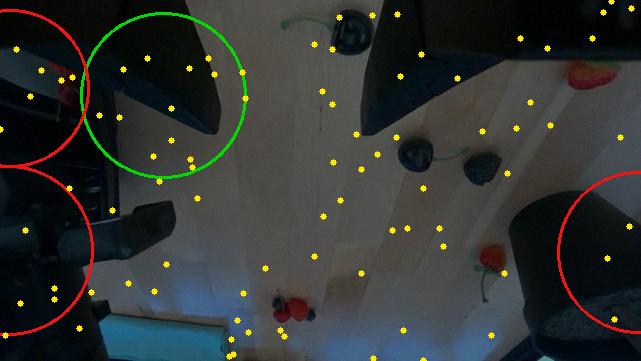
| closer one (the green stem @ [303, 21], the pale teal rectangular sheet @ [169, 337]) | the green stem |
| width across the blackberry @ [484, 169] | 2.7 cm |
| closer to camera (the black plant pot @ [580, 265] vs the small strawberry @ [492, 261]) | the black plant pot |
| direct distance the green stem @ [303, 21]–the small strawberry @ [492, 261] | 27.8 cm |
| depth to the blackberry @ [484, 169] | 24.0 cm |
